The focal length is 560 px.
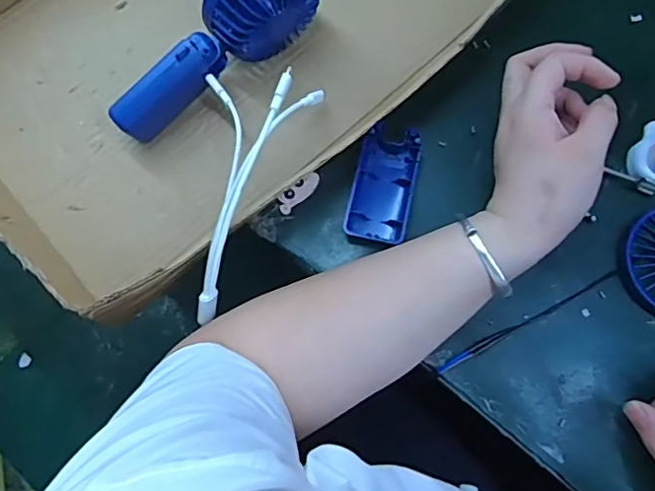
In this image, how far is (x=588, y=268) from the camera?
1.362 feet

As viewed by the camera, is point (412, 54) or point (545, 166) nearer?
point (545, 166)

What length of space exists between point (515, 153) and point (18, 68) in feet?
1.314

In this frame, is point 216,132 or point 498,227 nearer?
point 498,227

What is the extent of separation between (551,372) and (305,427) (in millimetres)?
181

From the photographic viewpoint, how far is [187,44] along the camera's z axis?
1.338 feet

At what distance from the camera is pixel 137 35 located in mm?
468

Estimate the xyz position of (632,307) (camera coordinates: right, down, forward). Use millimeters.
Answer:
(224, 45, 404)

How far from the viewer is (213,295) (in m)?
0.388

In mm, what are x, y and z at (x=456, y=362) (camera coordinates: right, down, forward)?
(92, 83, 395)

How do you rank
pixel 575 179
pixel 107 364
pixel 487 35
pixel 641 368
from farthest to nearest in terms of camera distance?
pixel 107 364 → pixel 487 35 → pixel 641 368 → pixel 575 179

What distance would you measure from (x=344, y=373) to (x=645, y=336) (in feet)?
0.724

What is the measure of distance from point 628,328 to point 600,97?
0.167m

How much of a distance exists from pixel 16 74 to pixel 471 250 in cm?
39.1

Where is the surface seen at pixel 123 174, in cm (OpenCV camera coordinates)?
(-16.1, -5.7, 44.7)

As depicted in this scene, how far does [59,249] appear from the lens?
1.425 feet

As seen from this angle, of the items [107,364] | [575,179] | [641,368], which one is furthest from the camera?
[107,364]

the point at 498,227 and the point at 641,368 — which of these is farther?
the point at 641,368

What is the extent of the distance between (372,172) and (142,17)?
0.235 m

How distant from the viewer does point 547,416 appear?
390 millimetres

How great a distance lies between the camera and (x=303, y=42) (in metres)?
0.463

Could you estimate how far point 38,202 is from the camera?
443mm

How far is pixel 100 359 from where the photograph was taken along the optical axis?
3.751 ft
